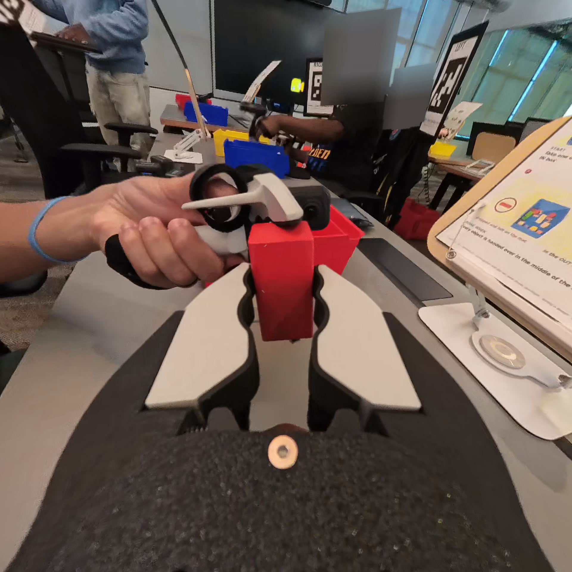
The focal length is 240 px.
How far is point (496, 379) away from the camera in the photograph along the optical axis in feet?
1.126

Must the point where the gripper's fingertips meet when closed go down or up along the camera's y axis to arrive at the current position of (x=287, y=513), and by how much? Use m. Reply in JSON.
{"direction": "down", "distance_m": 0.049}

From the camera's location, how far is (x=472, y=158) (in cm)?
229.3

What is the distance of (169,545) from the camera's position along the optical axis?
38 millimetres

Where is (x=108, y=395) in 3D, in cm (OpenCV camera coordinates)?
(-4.7, 2.9, 6.3)

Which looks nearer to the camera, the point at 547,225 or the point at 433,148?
the point at 547,225

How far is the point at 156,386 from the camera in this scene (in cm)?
6.6

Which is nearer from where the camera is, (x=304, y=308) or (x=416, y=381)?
(x=416, y=381)

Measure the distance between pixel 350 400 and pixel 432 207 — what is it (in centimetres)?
332.3

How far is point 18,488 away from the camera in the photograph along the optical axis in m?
0.189

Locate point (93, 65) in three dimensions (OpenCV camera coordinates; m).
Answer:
(-1.232, -1.412, 1.540)

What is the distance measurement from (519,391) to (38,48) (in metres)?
2.414

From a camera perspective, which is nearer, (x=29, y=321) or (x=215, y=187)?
(x=215, y=187)

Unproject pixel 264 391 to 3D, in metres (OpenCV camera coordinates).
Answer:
(-0.025, 0.123, 0.282)

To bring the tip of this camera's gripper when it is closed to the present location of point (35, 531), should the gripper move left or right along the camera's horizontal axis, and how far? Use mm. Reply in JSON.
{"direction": "left", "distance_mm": 43}

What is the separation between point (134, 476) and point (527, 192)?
463mm

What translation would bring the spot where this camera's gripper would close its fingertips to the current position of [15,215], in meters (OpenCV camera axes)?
(-0.254, -0.056, 0.083)

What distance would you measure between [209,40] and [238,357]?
513.2cm

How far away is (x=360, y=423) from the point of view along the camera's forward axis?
0.212 ft

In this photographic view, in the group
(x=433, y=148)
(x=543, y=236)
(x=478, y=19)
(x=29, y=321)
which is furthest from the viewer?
(x=478, y=19)

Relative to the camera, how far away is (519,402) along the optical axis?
319 millimetres

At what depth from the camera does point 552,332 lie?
0.789 ft

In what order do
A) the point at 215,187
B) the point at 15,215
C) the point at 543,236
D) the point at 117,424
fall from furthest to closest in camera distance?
the point at 543,236
the point at 15,215
the point at 215,187
the point at 117,424

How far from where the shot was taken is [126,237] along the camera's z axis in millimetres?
169

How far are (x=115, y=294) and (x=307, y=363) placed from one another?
0.303 m

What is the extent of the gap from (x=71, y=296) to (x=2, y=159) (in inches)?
144.02

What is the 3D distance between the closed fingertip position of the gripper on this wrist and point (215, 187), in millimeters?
81
